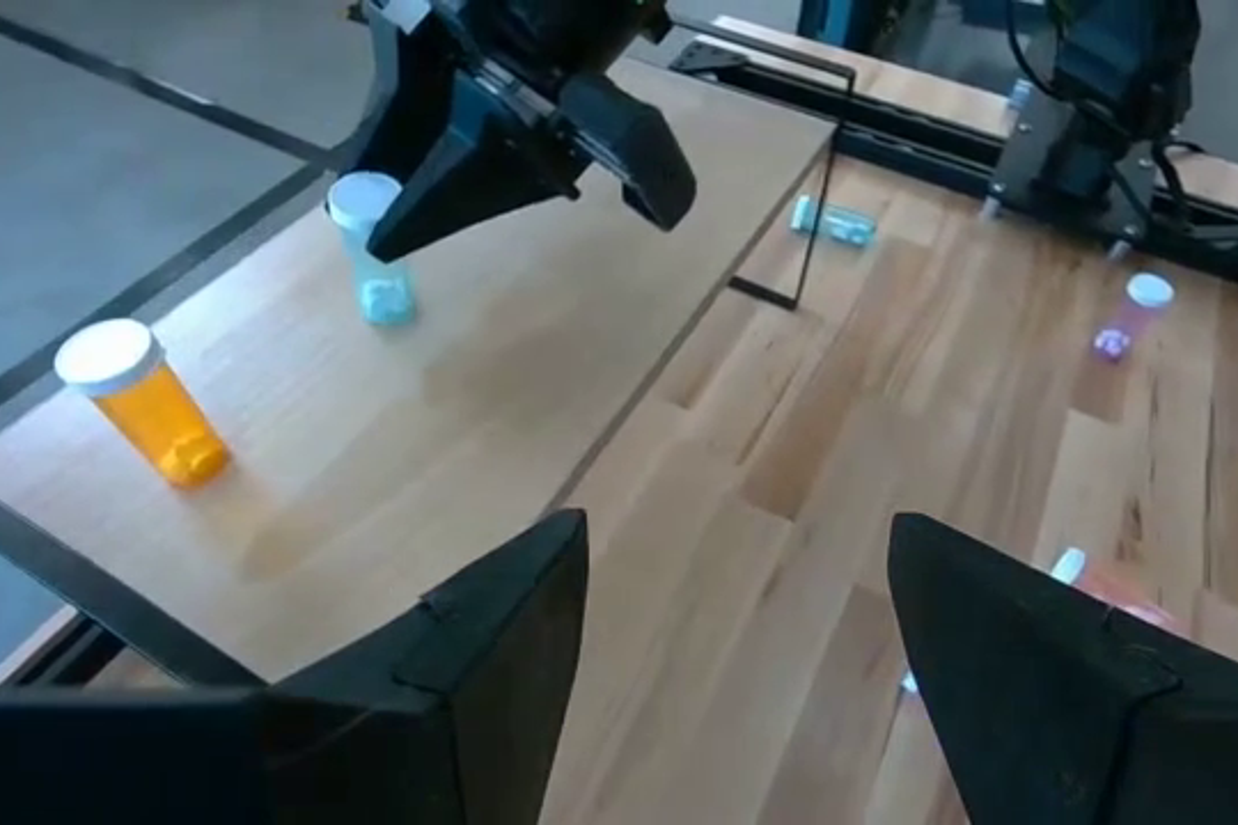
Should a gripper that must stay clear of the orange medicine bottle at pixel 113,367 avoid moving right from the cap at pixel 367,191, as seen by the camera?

no

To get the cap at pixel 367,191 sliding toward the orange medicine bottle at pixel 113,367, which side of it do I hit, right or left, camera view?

right

